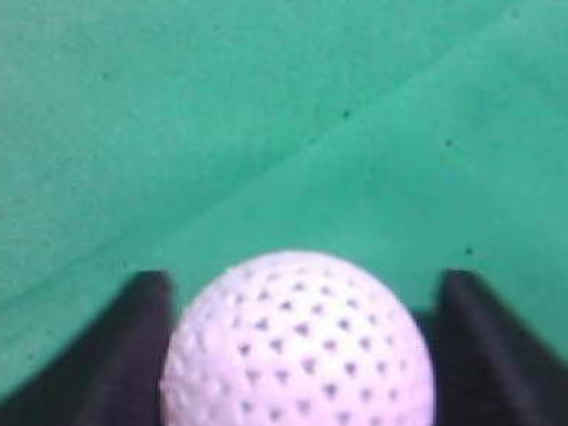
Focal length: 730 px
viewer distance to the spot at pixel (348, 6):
13.7 cm
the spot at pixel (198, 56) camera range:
13.6 cm
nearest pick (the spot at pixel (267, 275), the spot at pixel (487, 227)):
The spot at pixel (267, 275)
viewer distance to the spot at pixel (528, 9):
13.9 cm
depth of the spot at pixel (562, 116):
14.0 cm
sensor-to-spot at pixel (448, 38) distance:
13.8 cm
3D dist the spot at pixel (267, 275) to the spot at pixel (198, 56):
5.1 cm
